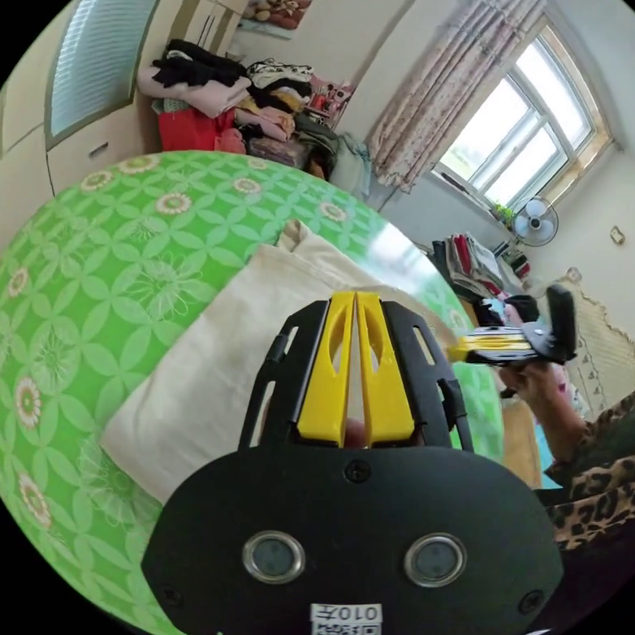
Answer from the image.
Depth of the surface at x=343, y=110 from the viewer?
about 1.41 m

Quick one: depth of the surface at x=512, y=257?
about 2.54 m

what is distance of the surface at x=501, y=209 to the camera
about 2.08 m

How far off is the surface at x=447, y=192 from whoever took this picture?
about 2.02 m

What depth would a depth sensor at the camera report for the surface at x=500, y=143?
about 1.64 m

